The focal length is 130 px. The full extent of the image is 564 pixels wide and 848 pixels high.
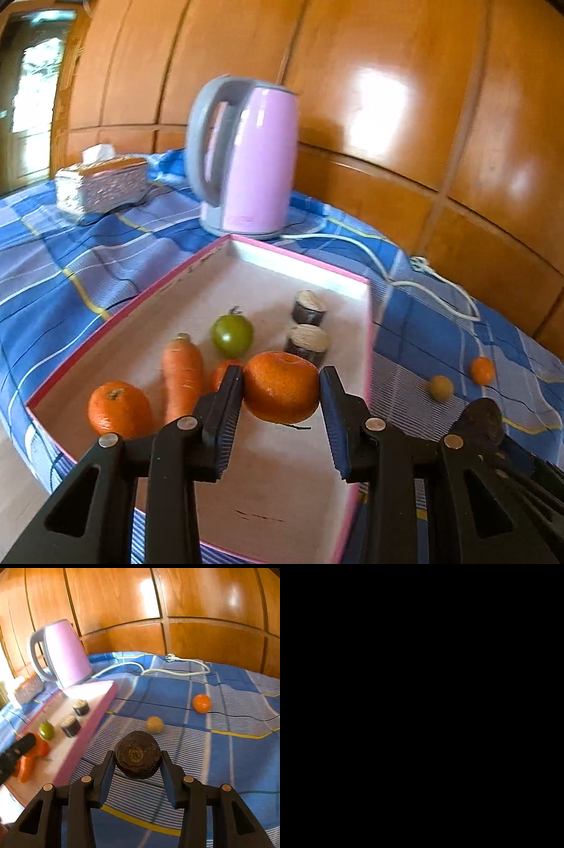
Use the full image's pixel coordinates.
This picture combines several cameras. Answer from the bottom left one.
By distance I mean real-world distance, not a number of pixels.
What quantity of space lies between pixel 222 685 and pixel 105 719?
0.938 ft

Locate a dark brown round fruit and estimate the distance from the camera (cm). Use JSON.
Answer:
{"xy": [137, 754], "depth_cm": 10.4}

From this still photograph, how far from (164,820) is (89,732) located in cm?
16.8

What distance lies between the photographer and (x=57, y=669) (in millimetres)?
358

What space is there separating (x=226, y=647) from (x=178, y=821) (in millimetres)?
502

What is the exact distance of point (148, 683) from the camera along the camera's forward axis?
31.8 centimetres

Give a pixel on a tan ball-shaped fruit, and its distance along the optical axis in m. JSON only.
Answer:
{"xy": [154, 724], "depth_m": 0.196}

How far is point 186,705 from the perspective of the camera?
0.25m

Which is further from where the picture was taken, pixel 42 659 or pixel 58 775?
pixel 42 659

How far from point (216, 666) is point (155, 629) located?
248 millimetres

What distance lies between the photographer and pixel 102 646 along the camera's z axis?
52.8 cm

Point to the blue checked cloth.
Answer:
[247, 761]

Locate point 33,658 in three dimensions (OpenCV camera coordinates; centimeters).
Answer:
(-31.8, -15.7, 28.1)

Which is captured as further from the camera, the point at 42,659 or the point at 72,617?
the point at 42,659

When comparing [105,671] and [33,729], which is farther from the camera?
[105,671]

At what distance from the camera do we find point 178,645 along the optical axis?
432mm

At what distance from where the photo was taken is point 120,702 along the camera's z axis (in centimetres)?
28.7

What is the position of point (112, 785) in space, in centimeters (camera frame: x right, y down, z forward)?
(-3.4, 9.5, 14.0)

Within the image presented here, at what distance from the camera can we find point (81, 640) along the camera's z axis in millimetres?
534

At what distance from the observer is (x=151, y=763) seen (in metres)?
0.10
